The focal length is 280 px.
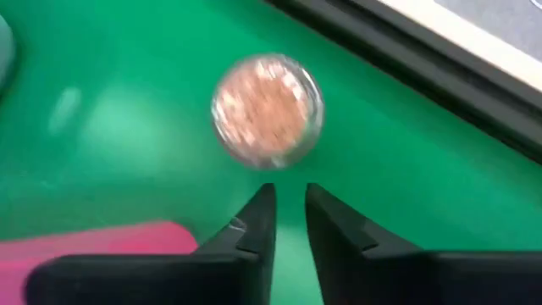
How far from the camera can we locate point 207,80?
148 mm

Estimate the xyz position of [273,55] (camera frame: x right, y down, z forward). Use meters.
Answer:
(0.002, -0.050, 0.143)

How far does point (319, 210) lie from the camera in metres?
0.091

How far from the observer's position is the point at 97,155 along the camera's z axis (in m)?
0.156

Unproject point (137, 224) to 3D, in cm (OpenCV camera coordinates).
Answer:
(-7.4, 4.1, 15.3)

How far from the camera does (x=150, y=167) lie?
15.2 cm

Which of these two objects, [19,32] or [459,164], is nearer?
[459,164]

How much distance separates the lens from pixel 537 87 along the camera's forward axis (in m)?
0.118

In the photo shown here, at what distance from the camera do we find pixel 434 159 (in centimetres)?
13.5

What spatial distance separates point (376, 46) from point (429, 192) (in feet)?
0.249

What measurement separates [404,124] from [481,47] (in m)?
0.046

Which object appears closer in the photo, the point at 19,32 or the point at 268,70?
the point at 268,70

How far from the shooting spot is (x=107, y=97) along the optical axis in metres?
0.154

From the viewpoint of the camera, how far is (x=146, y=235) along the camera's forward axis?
0.493 ft

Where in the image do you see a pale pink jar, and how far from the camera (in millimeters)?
[267, 110], 78 millimeters

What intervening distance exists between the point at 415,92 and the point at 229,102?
101mm

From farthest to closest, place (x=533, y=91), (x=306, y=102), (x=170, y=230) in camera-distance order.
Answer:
1. (x=170, y=230)
2. (x=533, y=91)
3. (x=306, y=102)

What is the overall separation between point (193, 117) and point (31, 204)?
0.368ft
